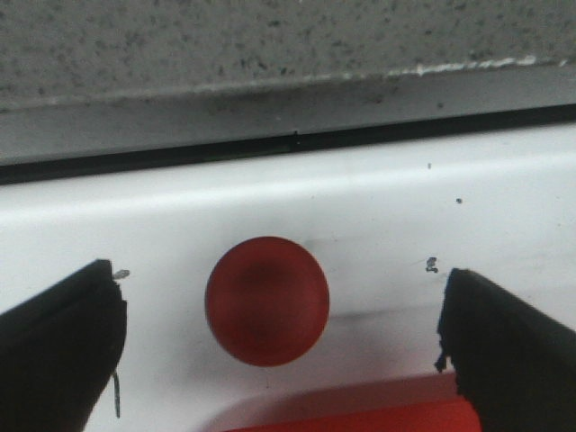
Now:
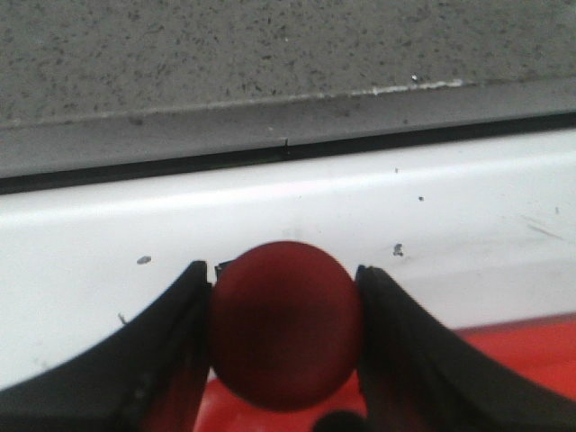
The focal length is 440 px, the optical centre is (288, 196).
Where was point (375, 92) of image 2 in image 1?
[420, 71]
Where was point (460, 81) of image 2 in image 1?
[533, 58]
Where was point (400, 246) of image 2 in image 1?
[433, 260]
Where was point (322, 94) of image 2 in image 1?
[349, 74]
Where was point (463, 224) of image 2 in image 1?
[508, 233]
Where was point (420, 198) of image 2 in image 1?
[458, 200]
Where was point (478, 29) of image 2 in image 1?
out of view
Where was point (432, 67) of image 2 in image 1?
[495, 39]
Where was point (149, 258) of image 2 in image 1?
[128, 272]
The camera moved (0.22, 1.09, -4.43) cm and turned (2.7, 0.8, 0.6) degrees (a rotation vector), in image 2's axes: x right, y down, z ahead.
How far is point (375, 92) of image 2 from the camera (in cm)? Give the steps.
Match in image 1: (420, 71)
Lens distortion: small
With the camera's turn undone = (420, 71) rotated by (-2.7, -0.8, -0.6) degrees = (411, 92)
Parallax in x = 411 - 375 = 36 px
Pixels from centre = 411 - 288 = 123 px
Depth = (focal length × move right - pixels from centre × move ahead) / parallax = (440 × 0.22 - 123 × (-4.43)) / 36 = (96.8 - (-544.89)) / 36 = 641.69 / 36 = 17.8 cm
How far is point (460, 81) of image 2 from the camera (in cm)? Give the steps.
Match in image 1: (533, 58)
Lens distortion: small
With the camera's turn undone = (533, 58) rotated by (-2.7, -0.8, -0.6) degrees = (520, 79)
Parallax in x = 520 - 460 = 60 px
Pixels from centre = 520 - 288 = 232 px
Depth = (focal length × move right - pixels from centre × move ahead) / parallax = (440 × 0.22 - 232 × (-4.43)) / 60 = (96.8 - (-1027.76)) / 60 = 1124.56 / 60 = 18.7 cm
